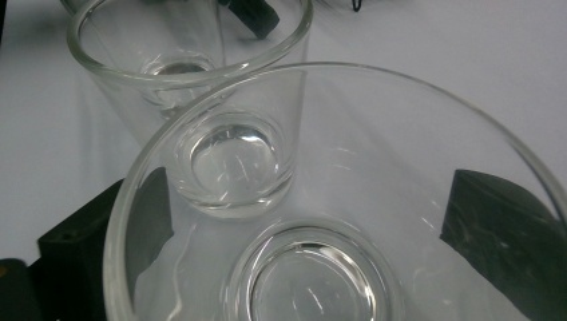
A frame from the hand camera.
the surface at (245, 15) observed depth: 217mm
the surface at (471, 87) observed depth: 194mm
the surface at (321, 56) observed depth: 222mm
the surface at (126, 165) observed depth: 163mm
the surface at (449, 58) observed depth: 215mm
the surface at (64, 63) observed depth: 228mm
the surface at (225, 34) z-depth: 245mm
